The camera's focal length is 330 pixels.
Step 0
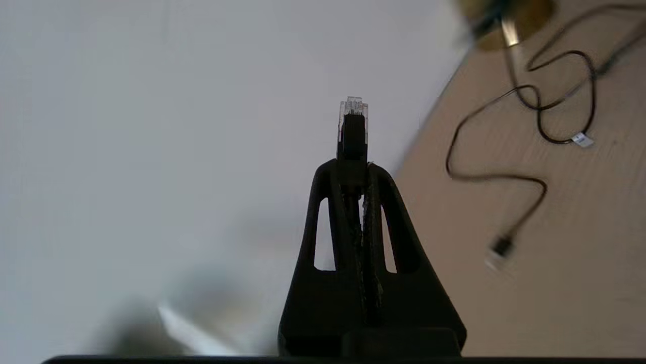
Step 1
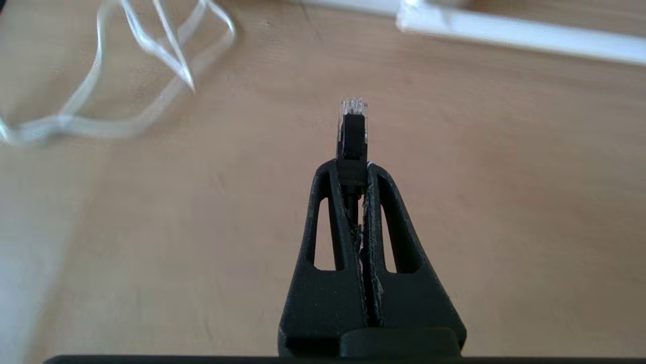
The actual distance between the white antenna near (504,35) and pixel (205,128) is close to 18.3 centimeters.
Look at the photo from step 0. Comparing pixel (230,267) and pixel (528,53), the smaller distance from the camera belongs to pixel (230,267).
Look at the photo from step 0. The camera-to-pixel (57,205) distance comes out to 28.0 centimeters.
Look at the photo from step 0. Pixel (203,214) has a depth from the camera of 33.5 centimeters.
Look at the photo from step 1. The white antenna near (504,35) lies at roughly 19.3 centimeters from the camera.
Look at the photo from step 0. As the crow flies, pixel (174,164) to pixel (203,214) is 5.7 centimeters.
